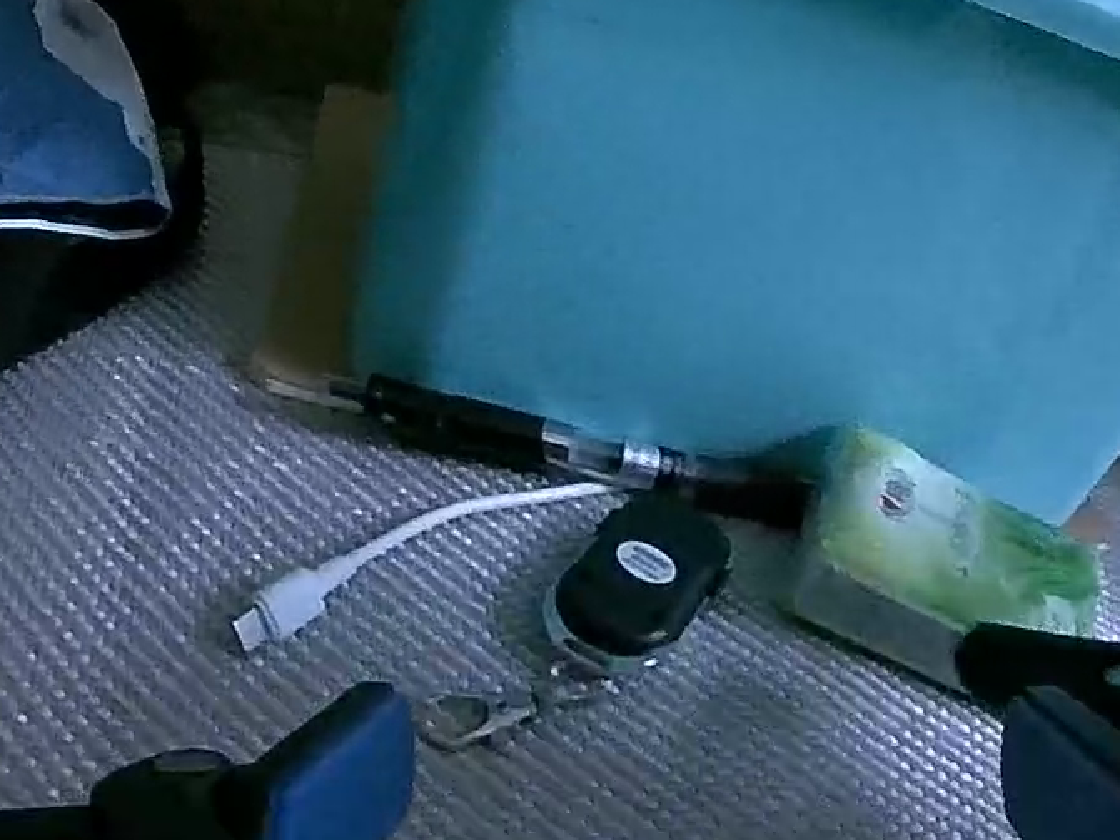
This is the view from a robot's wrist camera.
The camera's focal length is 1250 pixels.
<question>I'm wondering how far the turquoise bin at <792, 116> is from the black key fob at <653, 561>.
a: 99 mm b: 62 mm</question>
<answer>a: 99 mm</answer>
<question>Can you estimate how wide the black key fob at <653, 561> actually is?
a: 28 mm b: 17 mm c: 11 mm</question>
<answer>a: 28 mm</answer>
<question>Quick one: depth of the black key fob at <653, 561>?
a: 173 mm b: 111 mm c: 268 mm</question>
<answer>c: 268 mm</answer>
